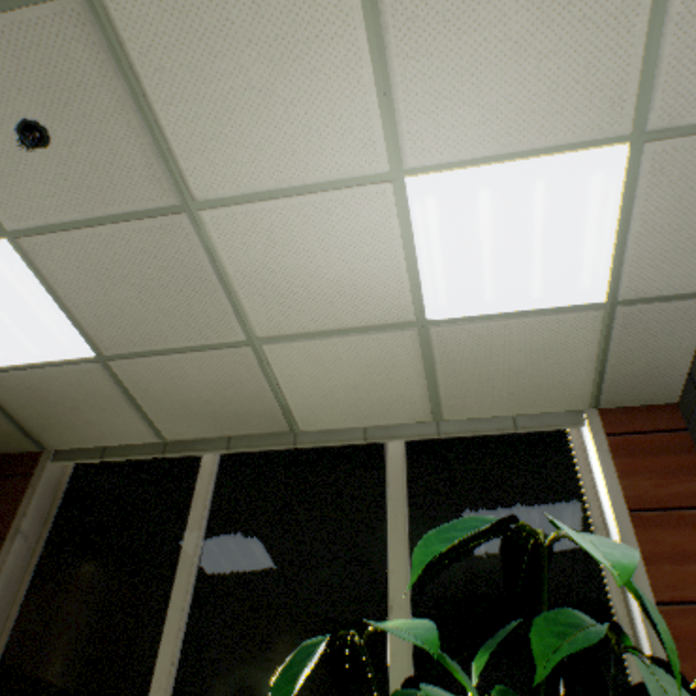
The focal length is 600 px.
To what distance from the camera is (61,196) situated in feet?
9.19

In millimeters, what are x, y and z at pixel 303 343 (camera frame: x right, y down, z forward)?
(-266, -37, 3562)

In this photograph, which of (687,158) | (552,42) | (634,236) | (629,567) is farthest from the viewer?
(634,236)

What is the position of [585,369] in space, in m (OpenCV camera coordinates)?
(1.42, 0.12, 3.66)

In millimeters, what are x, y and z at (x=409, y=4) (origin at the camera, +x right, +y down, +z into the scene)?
(219, -1241, 2109)

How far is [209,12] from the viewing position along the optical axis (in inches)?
84.4

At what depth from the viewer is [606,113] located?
7.90 ft

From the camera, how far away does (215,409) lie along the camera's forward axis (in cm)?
412

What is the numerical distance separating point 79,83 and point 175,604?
9.96 feet

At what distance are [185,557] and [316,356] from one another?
1.63 meters

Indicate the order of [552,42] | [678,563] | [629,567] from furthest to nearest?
[678,563] > [552,42] > [629,567]

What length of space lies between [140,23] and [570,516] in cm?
347

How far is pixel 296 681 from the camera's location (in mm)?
2455

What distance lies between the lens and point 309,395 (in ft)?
13.0

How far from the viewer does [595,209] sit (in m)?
2.77

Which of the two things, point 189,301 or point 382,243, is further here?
point 189,301

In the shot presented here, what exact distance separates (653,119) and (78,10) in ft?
7.49

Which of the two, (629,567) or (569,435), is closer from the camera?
(629,567)

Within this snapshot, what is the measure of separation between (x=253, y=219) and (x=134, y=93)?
0.76 m

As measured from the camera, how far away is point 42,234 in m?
2.99

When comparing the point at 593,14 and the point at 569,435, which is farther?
the point at 569,435

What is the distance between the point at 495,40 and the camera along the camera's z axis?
7.21 feet

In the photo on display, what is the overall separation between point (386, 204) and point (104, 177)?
131cm
